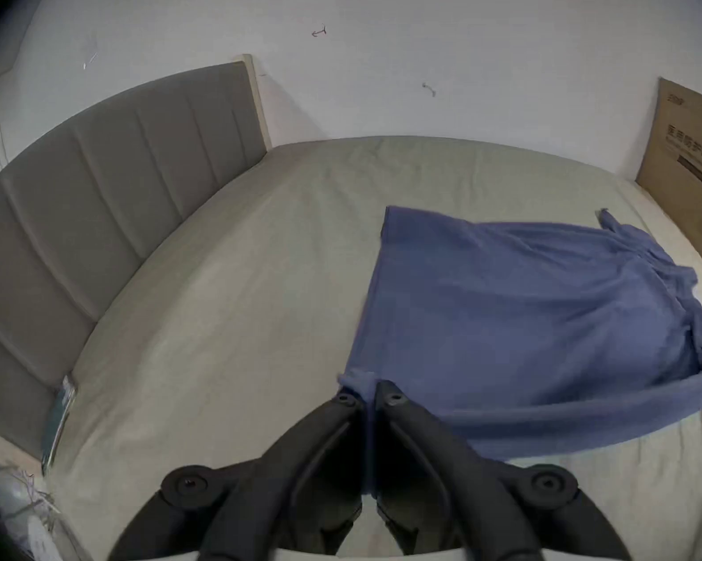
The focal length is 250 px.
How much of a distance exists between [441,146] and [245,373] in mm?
738

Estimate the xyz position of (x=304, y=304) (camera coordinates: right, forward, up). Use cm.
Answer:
(-5.5, 29.6, -2.8)

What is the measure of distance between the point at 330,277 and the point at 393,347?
127mm

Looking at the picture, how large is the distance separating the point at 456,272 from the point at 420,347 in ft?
0.38

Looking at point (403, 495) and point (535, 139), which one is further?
point (535, 139)

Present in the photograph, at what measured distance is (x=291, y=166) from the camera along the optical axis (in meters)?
0.65

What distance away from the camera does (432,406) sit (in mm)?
192

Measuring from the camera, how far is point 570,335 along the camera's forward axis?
206 mm

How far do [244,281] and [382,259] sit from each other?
0.20 metres

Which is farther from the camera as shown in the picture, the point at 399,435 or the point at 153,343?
the point at 153,343

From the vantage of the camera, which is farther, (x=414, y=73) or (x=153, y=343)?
(x=414, y=73)

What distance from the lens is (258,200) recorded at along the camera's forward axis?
1.700ft

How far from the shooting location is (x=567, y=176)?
19.07 inches

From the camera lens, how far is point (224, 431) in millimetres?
197

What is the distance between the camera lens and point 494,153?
23.14 inches

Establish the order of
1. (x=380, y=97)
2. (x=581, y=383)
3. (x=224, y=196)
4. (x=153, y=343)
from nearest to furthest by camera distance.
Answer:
1. (x=581, y=383)
2. (x=153, y=343)
3. (x=224, y=196)
4. (x=380, y=97)

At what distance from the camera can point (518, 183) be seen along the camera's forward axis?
0.46 metres

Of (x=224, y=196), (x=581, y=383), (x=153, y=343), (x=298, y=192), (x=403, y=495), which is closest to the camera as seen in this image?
(x=403, y=495)

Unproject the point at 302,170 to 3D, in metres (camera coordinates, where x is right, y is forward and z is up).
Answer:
(-0.128, 0.608, 0.283)

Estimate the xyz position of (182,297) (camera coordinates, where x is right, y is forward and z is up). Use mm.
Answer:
(-262, 337, -26)

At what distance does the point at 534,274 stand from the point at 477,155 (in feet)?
1.55

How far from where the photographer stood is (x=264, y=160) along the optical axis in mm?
749

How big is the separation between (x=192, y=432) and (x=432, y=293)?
11.99 inches
